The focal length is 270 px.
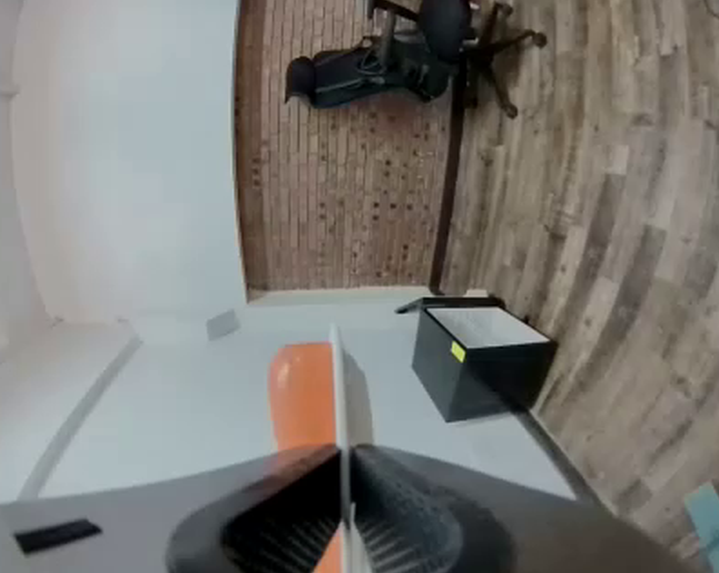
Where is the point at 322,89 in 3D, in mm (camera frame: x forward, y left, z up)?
(1253, 184, 1012)

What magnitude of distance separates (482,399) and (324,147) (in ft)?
5.15

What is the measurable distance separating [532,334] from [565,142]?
0.82m

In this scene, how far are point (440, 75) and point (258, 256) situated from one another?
144.2cm

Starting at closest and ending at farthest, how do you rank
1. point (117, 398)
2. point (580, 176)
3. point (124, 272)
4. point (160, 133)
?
point (580, 176) < point (117, 398) < point (160, 133) < point (124, 272)

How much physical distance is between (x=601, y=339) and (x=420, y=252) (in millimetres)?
1289

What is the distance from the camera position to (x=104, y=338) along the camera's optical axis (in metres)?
1.31

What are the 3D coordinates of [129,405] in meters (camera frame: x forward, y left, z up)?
(0.963, 1.048, -0.528)

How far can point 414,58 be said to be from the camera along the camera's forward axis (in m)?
1.03

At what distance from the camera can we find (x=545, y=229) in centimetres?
107.2

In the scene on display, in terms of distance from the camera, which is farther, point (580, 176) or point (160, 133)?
point (160, 133)

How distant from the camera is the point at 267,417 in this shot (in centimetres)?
102.7

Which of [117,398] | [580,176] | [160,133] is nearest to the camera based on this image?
[580,176]

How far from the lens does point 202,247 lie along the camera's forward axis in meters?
1.49

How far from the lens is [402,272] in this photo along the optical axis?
196.1 cm

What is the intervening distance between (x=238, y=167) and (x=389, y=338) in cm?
138.4

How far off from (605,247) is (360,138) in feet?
4.56

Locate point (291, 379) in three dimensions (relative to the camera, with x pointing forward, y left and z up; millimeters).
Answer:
(131, 34, -47)

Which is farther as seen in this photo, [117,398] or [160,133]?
[160,133]

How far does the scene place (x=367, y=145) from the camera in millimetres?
1608

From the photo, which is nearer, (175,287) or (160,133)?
(160,133)

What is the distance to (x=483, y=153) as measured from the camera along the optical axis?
146.8cm

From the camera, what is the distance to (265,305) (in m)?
1.67
